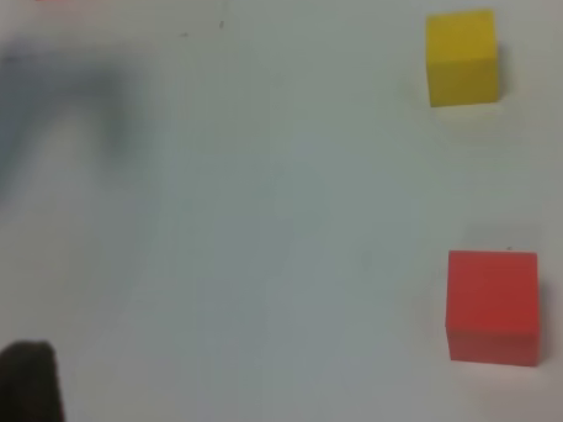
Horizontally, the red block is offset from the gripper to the right.
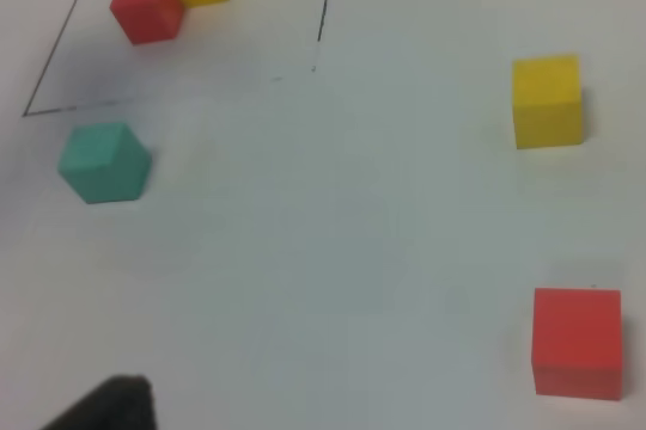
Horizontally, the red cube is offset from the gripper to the right.
